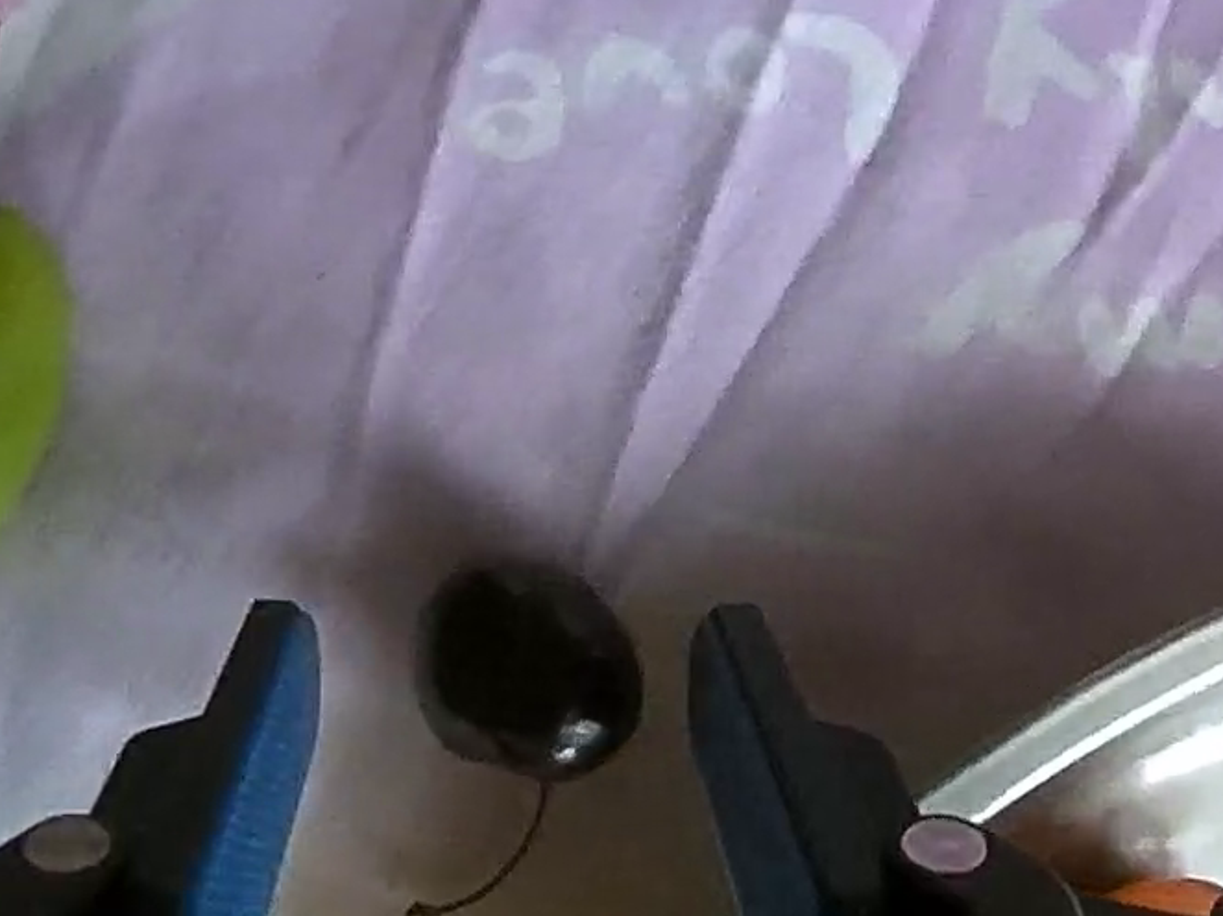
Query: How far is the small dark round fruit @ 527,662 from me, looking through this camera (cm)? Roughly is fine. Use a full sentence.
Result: From where the picture was taken, the small dark round fruit @ 527,662 is about 13 cm away.
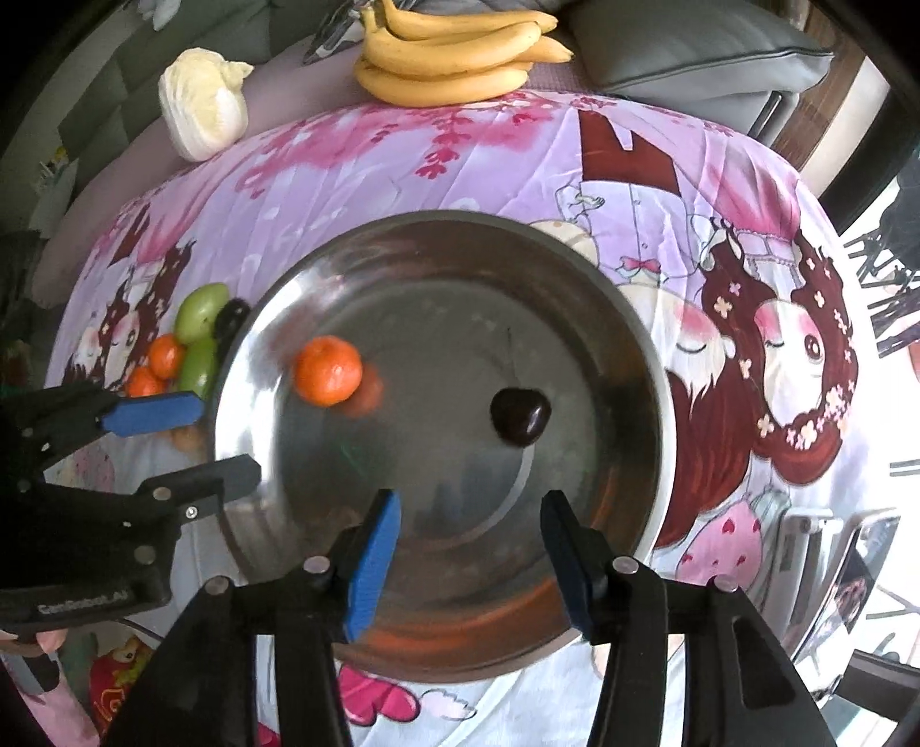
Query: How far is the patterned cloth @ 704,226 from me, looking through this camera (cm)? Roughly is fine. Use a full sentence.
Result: From where the picture was taken, the patterned cloth @ 704,226 is about 19 cm away.
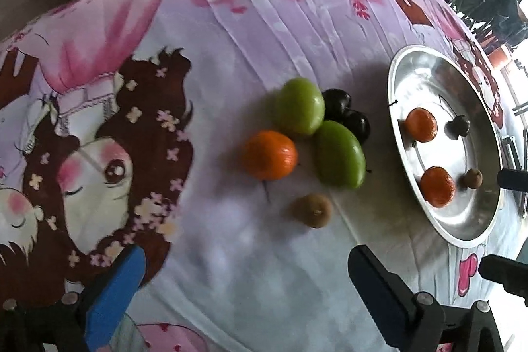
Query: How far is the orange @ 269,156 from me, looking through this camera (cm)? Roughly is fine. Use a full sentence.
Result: From where the picture was taken, the orange @ 269,156 is about 16 cm away.
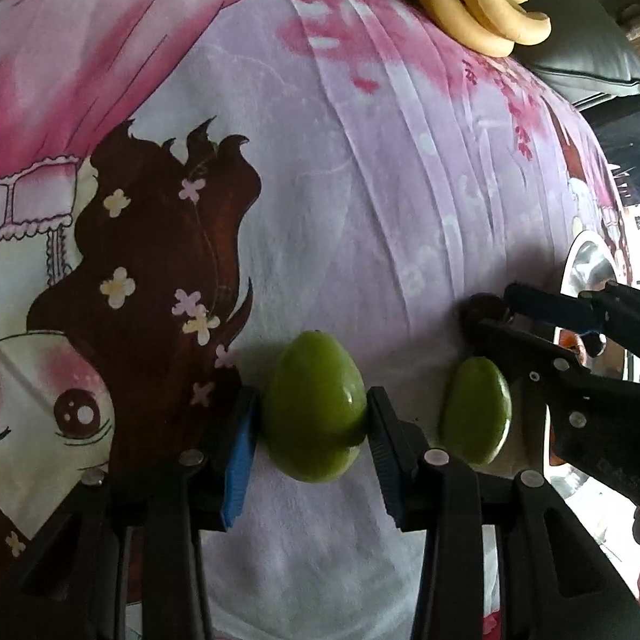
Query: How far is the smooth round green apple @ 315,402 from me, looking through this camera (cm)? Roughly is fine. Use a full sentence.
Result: From where the picture was taken, the smooth round green apple @ 315,402 is about 10 cm away.
